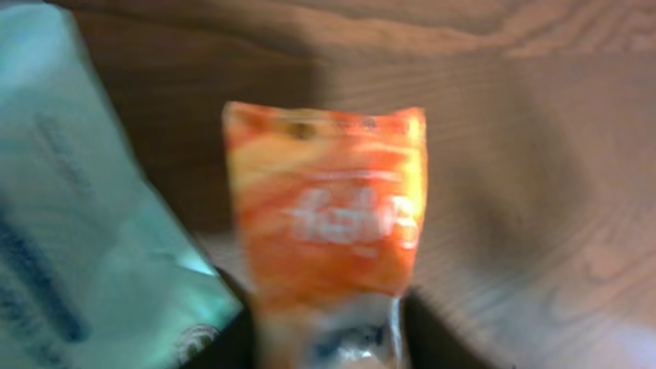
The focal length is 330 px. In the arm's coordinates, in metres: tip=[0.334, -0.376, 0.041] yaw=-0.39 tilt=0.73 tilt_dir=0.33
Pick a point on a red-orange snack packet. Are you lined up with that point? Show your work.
Red-orange snack packet: pixel (331, 244)
Where the gripper would land if it went straight down: (327, 302)
Error right in the picture ≈ -0.005 m
Error up in the picture ≈ 0.018 m
Picture right, in the arm's axes = (cos(yaw), sin(yaw)) = (cos(-0.39), sin(-0.39)) = (0.925, -0.380)
Picture up, in the arm's axes = (-sin(yaw), cos(yaw)) = (0.380, 0.925)
Move = error right × picture right + error up × picture up = -0.005 × (0.925, -0.380) + 0.018 × (0.380, 0.925) = (0.002, 0.019) m
Target = tip + move = (0.334, -0.376) + (0.002, 0.019) = (0.336, -0.357) m
Length of the move = √(0.002² + 0.019²) = 0.019 m
Lined up (within 0.02 m)? 0.019 < 0.02, so yes
